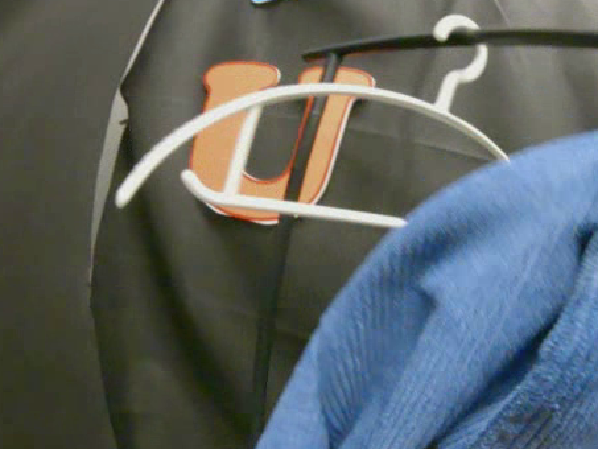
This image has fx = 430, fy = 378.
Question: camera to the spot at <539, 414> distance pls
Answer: 7.6 centimeters

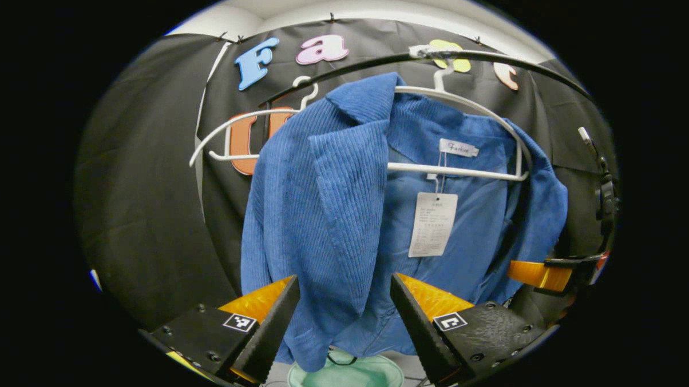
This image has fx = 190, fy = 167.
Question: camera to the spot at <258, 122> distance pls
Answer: 58.5 centimeters

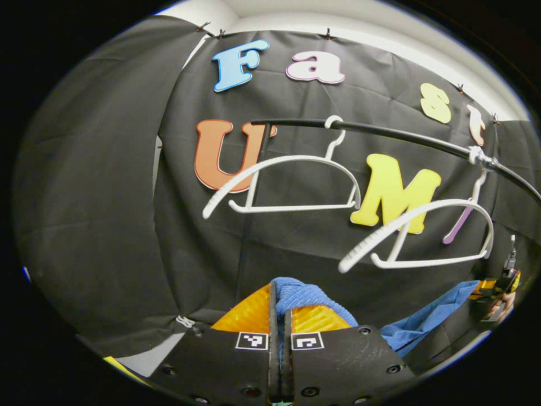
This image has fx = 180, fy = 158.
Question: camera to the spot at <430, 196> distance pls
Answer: 45.9 centimeters

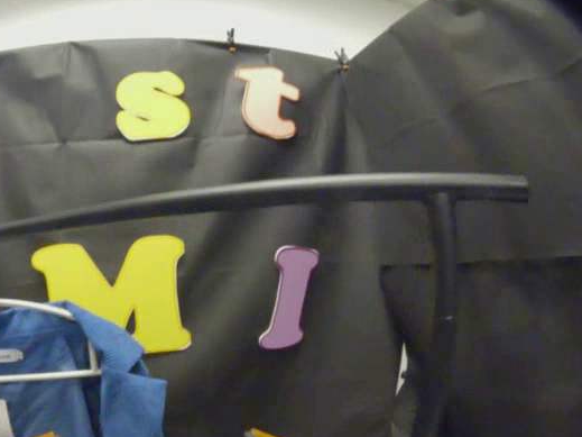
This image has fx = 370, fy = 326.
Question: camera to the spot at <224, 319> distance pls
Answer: 80.3 centimeters

